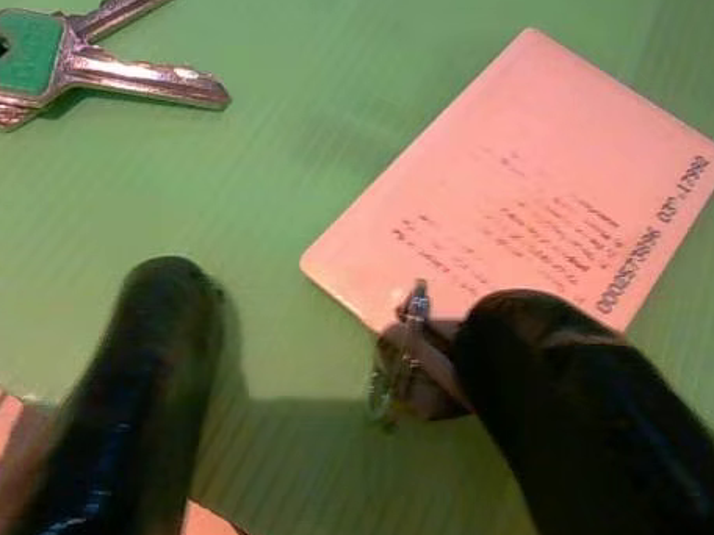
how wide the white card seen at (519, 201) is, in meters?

0.053 meters

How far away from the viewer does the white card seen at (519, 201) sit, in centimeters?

12.5 centimeters

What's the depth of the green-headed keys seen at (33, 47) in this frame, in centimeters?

13.0 centimeters

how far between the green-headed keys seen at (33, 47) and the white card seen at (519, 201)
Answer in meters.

0.102 meters

